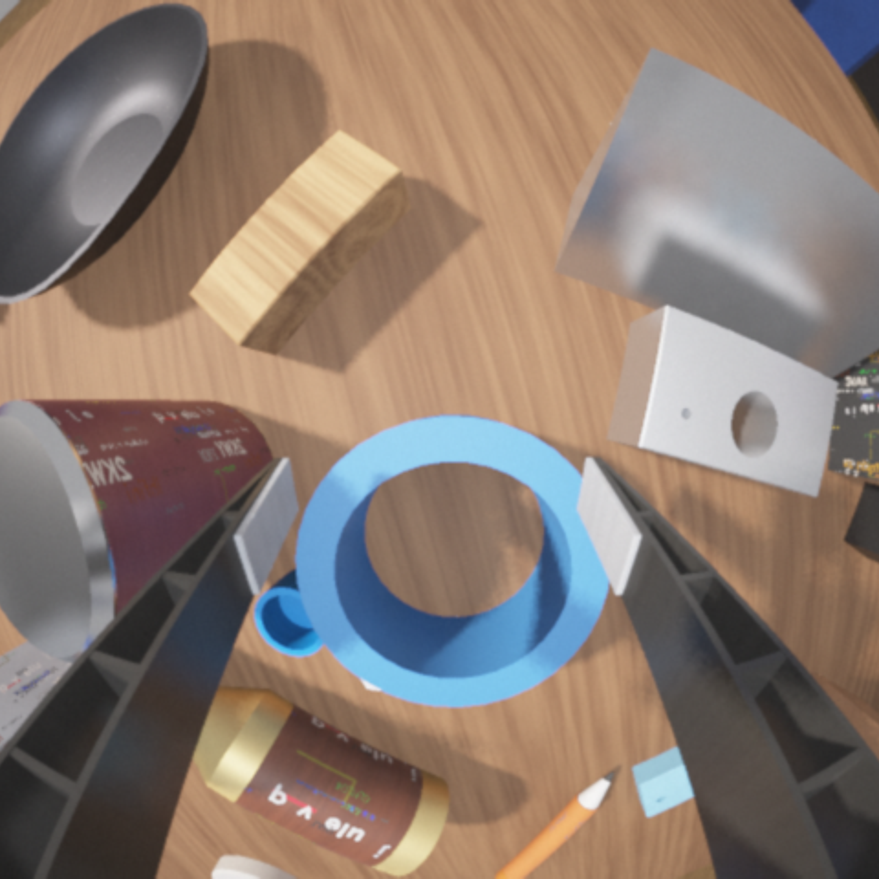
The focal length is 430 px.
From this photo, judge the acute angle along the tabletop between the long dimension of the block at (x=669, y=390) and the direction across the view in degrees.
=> 13 degrees
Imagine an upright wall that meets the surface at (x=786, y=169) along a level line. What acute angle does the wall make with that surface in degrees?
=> 23 degrees
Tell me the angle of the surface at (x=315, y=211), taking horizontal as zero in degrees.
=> 0 degrees
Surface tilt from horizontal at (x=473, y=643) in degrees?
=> 90 degrees
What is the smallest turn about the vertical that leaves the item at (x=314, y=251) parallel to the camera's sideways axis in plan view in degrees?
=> 47 degrees
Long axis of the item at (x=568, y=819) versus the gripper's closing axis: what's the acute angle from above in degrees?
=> 69 degrees
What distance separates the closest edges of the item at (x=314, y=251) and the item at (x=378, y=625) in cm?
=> 5.7 cm
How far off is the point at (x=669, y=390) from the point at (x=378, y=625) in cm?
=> 13.5 cm
